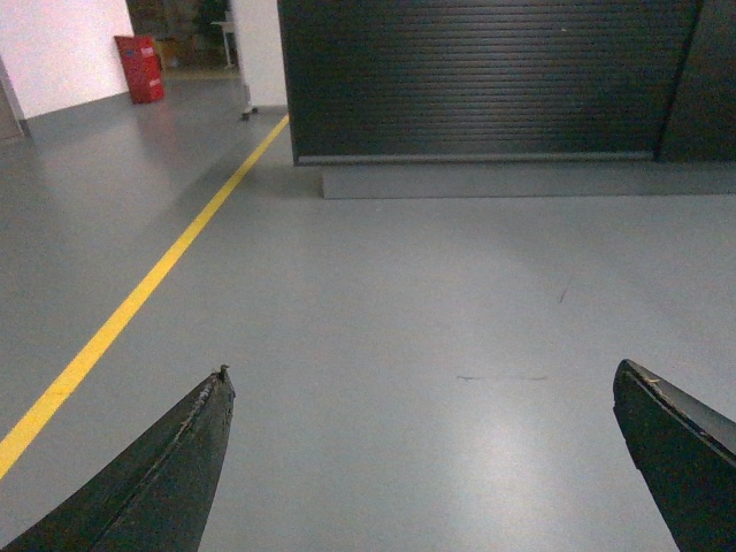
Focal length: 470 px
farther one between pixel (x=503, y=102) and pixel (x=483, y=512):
pixel (x=503, y=102)
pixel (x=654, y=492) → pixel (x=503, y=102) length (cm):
172.2
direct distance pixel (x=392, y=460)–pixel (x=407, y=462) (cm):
2.6
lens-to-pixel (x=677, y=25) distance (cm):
149.4
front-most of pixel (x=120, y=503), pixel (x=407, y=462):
pixel (x=120, y=503)
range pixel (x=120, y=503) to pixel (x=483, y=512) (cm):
73.9
